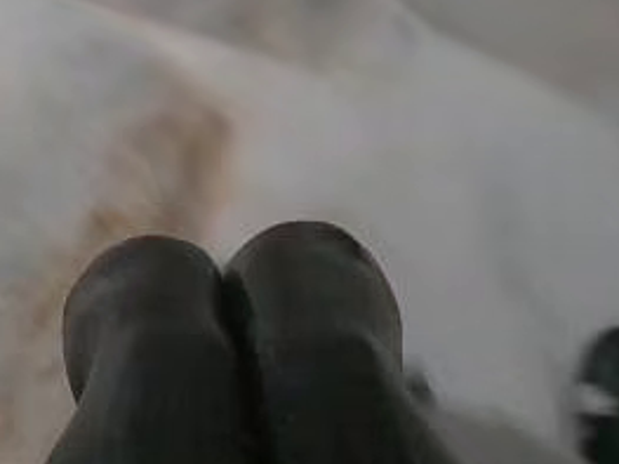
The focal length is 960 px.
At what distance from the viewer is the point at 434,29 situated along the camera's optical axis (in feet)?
2.123

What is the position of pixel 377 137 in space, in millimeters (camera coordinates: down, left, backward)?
(-61, -42, -639)

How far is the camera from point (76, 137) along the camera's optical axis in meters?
0.600

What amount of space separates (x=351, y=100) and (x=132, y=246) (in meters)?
0.548

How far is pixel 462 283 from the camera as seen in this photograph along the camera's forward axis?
25.64 inches

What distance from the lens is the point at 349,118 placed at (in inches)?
25.01

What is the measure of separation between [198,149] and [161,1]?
98 millimetres

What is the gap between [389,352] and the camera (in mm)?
82

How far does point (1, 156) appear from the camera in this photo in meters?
0.591

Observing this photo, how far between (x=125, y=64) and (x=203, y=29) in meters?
0.055

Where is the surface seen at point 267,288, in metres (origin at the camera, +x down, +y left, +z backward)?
(0.005, 0.004, -0.087)

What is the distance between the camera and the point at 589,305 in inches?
26.34

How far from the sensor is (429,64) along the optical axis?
2.120ft

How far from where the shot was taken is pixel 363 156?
0.637 meters

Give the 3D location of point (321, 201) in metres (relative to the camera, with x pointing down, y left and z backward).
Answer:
(-0.020, -0.006, -0.632)

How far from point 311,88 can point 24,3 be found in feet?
0.632

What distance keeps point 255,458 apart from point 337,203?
0.572 metres

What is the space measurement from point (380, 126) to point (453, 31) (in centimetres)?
7.9
